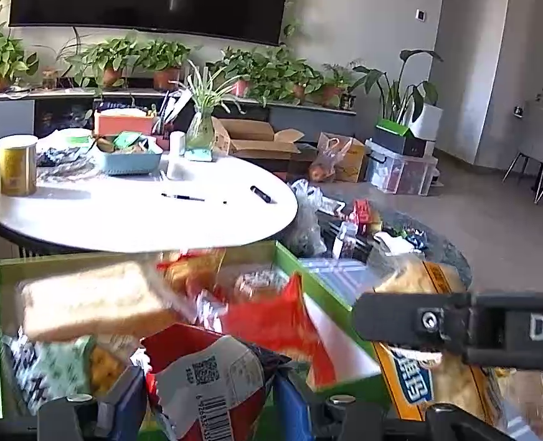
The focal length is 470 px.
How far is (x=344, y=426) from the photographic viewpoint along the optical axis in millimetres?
89

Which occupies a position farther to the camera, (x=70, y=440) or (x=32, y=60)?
(x=32, y=60)

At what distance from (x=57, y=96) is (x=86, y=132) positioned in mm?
1093

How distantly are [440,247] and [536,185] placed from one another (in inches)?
147.40

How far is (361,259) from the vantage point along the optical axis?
106.3 cm

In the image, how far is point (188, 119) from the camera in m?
1.37

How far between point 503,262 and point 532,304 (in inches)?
100.94

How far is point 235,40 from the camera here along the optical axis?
2632mm

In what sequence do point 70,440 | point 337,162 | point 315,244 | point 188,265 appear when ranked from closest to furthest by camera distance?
point 70,440, point 188,265, point 315,244, point 337,162

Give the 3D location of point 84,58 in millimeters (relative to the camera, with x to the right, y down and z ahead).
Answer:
(-943, -872, 2201)

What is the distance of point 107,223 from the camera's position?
816mm

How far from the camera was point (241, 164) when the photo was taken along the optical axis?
1.31 meters

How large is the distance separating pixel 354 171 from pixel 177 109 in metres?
1.73

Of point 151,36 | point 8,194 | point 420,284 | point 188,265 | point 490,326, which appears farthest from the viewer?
point 151,36

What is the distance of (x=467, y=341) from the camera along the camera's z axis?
111 millimetres

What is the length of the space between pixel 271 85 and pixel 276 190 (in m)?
1.71

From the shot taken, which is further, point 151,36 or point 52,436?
point 151,36

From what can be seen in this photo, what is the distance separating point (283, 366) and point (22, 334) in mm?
226

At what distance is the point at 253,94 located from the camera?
2.67 metres

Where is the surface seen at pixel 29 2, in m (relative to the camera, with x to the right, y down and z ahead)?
(-1.182, -1.160, 1.978)

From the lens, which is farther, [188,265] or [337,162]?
[337,162]

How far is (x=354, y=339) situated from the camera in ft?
1.20

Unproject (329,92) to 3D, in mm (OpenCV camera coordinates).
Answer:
(378, -814, 2892)
